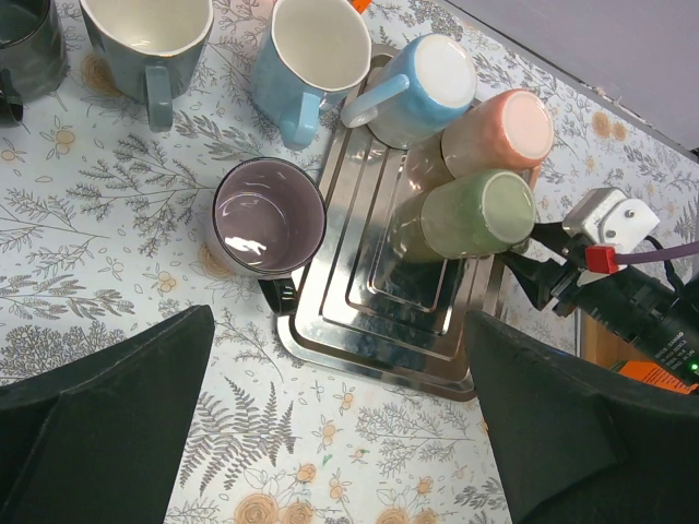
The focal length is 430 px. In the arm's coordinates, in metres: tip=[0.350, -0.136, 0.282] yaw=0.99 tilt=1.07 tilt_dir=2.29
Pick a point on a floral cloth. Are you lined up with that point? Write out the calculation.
Floral cloth: at (297, 442)
Going straight down, the gripper lands at: (210, 318)
Offset right in the picture ~ 0.085 m
Offset up in the picture ~ -0.117 m
Picture right, in the arm's axes = (cos(yaw), sin(yaw)) = (cos(0.99), sin(0.99)) = (0.549, 0.836)
Picture up, in the arm's axes = (-sin(yaw), cos(yaw)) = (-0.836, 0.549)
Move = offset right * picture right + offset up * picture up = 0.085 * (0.549, 0.836) + (-0.117) * (-0.836, 0.549) = (0.144, 0.007) m
Goal = tip + move = (0.350, -0.136) + (0.144, 0.007) = (0.494, -0.129) m
Distance to move = sqrt(0.144**2 + 0.007**2) = 0.144 m
Lined up (within 0.02 m)? 0.144 >= 0.02, so no
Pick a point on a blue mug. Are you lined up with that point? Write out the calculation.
Blue mug: at (423, 90)
Going straight down, the gripper lands at: (210, 318)
Offset right in the picture ~ 0.160 m
Offset up in the picture ~ 0.205 m
Picture right, in the arm's axes = (cos(yaw), sin(yaw)) = (cos(0.99), sin(0.99)) = (0.549, 0.836)
Picture up, in the arm's axes = (-sin(yaw), cos(yaw)) = (-0.836, 0.549)
Move = offset right * picture right + offset up * picture up = 0.160 * (0.549, 0.836) + 0.205 * (-0.836, 0.549) = (-0.084, 0.246) m
Goal = tip + move = (0.350, -0.136) + (-0.084, 0.246) = (0.266, 0.110) m
Distance to move = sqrt((-0.084)**2 + 0.246**2) = 0.260 m
Lined up (within 0.02 m)? 0.260 >= 0.02, so no
